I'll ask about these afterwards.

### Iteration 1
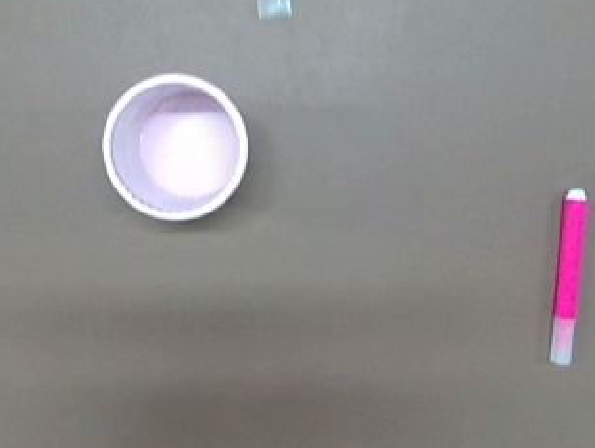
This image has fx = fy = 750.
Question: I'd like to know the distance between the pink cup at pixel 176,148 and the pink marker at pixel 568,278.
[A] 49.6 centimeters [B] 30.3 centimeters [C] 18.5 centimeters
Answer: B

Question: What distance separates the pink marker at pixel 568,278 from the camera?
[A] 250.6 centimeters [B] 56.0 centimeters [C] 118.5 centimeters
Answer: B

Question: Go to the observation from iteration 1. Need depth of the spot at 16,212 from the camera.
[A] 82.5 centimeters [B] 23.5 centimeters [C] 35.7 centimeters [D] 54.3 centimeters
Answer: D


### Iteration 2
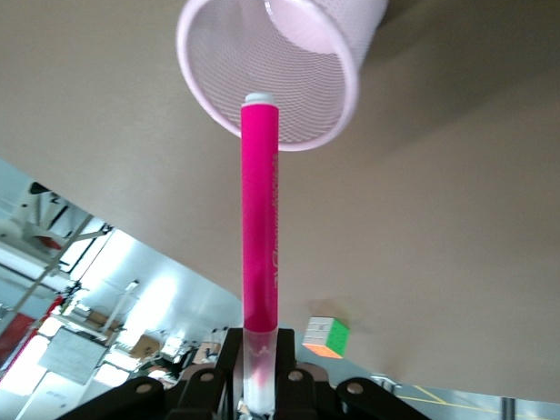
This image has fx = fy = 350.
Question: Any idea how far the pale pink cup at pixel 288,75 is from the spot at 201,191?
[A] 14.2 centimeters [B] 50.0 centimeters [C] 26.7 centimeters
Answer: C


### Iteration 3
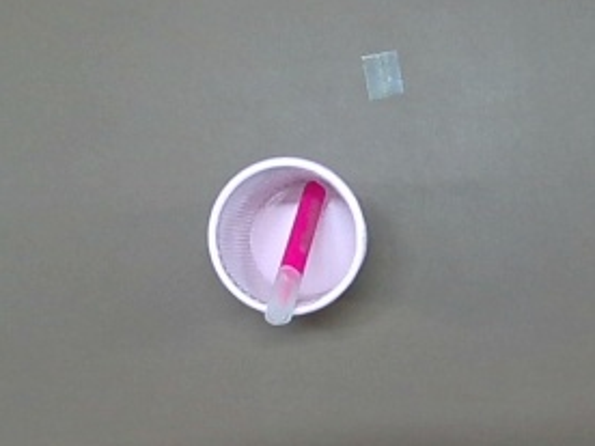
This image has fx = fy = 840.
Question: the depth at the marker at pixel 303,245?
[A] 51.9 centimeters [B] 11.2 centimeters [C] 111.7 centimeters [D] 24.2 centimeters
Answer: A

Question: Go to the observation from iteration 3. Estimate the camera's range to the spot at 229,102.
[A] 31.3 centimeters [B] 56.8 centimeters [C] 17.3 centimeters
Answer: B

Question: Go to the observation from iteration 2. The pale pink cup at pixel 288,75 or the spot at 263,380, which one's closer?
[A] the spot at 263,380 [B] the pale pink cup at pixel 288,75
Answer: A

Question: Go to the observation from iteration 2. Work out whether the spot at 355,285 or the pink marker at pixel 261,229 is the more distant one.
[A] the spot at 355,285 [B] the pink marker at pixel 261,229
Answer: A

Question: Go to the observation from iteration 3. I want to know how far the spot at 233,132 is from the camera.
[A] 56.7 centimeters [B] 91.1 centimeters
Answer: A

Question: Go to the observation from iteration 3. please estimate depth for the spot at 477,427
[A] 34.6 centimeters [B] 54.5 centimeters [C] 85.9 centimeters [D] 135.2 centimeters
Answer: B

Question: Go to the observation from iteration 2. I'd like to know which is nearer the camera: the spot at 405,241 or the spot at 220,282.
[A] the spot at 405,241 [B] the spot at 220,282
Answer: A

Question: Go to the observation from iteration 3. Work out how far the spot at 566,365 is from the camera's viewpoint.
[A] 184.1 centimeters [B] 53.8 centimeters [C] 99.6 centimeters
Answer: B

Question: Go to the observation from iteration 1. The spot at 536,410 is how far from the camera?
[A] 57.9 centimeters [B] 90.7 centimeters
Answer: A

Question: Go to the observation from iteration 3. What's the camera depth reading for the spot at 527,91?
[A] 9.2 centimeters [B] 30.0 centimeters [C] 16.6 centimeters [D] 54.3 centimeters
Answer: D

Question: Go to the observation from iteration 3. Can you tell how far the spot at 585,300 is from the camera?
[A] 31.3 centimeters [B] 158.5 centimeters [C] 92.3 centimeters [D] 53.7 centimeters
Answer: D

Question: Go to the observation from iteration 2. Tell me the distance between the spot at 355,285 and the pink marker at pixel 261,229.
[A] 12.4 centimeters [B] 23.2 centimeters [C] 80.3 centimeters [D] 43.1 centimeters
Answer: D

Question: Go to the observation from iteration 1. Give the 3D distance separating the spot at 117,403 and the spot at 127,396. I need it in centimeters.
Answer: 0.9 centimeters

